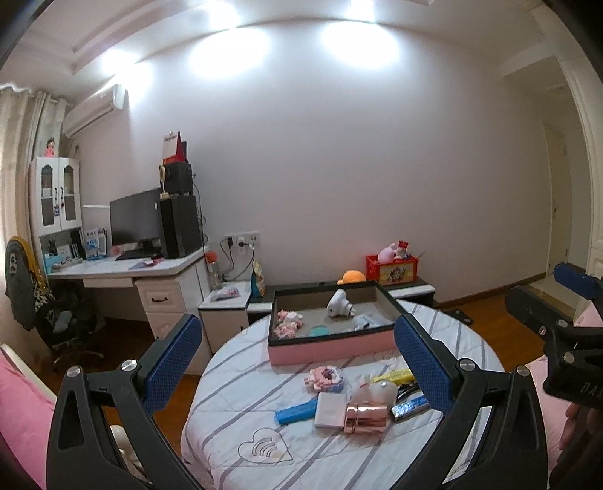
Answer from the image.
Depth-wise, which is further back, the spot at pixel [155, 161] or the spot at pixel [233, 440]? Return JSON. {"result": "spot at pixel [155, 161]"}
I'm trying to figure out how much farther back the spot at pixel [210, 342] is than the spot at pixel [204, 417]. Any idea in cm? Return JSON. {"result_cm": 107}
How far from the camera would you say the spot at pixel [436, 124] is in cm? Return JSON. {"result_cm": 141}
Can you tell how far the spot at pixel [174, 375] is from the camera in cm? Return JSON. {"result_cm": 8}
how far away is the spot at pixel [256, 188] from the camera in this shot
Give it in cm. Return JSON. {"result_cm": 151}
